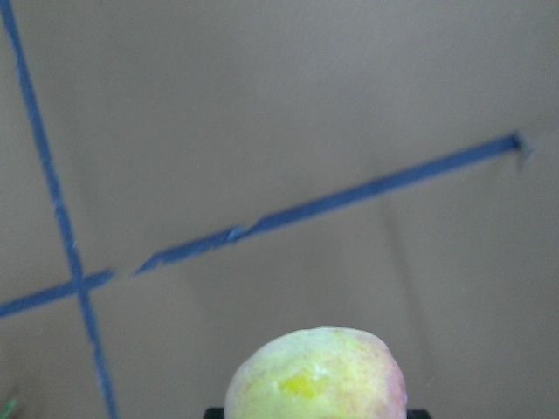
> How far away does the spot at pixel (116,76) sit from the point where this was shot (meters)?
0.289 m
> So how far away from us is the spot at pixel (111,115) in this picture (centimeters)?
28.9 cm
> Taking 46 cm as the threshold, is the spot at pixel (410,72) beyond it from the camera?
no
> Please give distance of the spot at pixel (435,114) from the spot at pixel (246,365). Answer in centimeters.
19.1 cm
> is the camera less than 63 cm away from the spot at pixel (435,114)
yes
